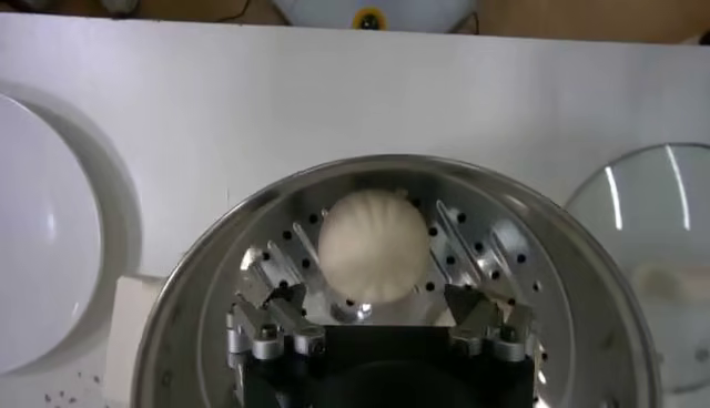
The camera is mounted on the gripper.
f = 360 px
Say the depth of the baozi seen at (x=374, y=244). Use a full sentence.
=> The z-distance from the camera to the baozi seen at (x=374, y=244) is 22.0 cm.
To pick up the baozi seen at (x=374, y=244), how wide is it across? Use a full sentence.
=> For the baozi seen at (x=374, y=244), the width is 7.3 cm.
